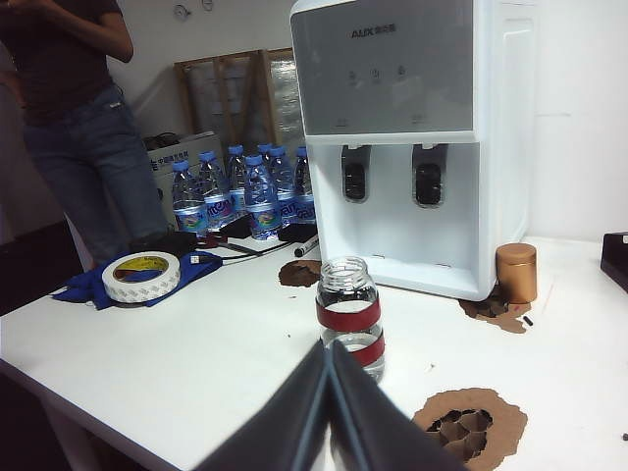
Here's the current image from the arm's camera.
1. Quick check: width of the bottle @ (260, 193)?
I'd say 6.0 cm.
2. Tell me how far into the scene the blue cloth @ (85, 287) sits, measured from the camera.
It's roughly 75.4 cm from the lens.
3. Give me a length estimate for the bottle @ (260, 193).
16.4 cm or so.
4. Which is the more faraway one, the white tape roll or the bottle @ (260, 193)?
The bottle, I'd say.
